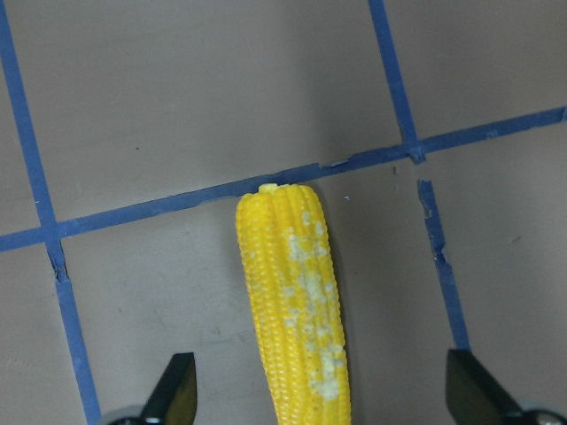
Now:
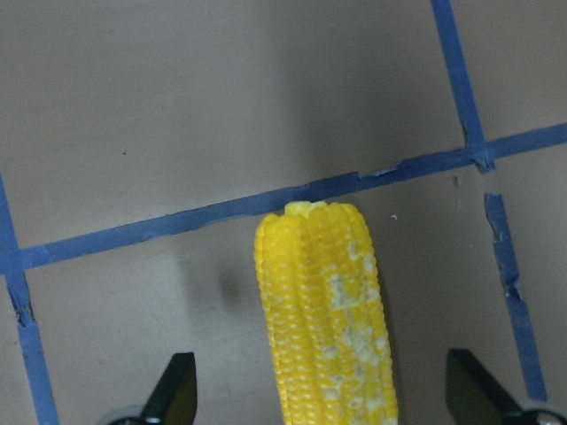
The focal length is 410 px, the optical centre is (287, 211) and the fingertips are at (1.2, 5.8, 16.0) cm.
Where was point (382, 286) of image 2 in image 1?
[333, 248]
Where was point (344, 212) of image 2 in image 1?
[300, 190]
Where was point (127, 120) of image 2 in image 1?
[139, 123]
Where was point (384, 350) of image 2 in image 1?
[331, 293]
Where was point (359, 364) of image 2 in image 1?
[310, 301]
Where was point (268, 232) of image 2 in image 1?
[245, 206]
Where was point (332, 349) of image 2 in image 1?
[290, 289]
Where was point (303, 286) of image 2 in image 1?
[269, 244]
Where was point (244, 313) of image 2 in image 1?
[230, 272]
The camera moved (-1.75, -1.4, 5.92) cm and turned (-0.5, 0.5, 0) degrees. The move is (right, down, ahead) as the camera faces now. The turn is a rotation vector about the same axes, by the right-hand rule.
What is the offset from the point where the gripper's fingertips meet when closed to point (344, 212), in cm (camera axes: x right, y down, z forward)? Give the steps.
In image 1: (300, 190)
Lens distortion: small
With the camera's turn undone = (300, 190) rotated by (0.5, -0.5, 0) degrees = (296, 186)
Disparity in x = 296 − 344 = -48 px
Pixels from centre = 296 − 287 = 9 px
Depth = (focal length × move right − pixels from centre × move ahead) ÷ disparity = (410 × (-1.75) − 9 × 5.92) ÷ (-48) = (-717.5 − 53.28) ÷ (-48) = -770.78 ÷ (-48) = 16.1 cm
Right of the camera = (x − centre x) × depth ÷ focal length = (344 − 287) × 16.1 ÷ 410 = 2.2 cm
Down from the camera = (y − centre y) × depth ÷ focal length = (212 − 211) × 16.1 ÷ 410 = 0.0 cm
Offset = (right, down, depth) − fingertips = (2.2, 0.0, 16.1) − (1.2, 5.8, 16.0) = (1.0, -5.8, 0.1) cm
Between the fingers? no
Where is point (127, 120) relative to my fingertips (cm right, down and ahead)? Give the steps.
In image 1: (139, 123)
Lens distortion: small
With the camera's turn undone = (139, 123) rotated by (0.5, -0.5, 0) degrees = (135, 119)
Disparity in x = 135 − 127 = 8 px, too small to triangulate
Depth ≈ 20.1 cm
Right of the camera = (x − centre x) × depth ÷ focal length = (127 − 287) × 20.1 ÷ 410 = -7.8 cm
Down from the camera = (y − centre y) × depth ÷ focal length = (120 − 211) × 20.1 ÷ 410 = -4.5 cm
Offset = (right, down, depth) − fingertips = (-7.8, -4.5, 20.1) − (1.2, 5.8, 16.0) = (-9.0, -10.3, 4.1) cm
Between the fingers? no
